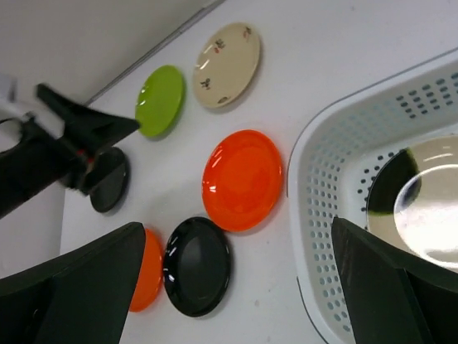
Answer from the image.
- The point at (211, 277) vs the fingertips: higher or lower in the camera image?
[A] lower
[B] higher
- [A]
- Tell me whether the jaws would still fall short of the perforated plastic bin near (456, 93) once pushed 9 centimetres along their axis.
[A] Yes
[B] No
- [A]
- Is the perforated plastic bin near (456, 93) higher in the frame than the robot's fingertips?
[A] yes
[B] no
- [A]
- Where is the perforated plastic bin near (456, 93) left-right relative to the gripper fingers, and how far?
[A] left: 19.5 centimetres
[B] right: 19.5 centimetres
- [B]
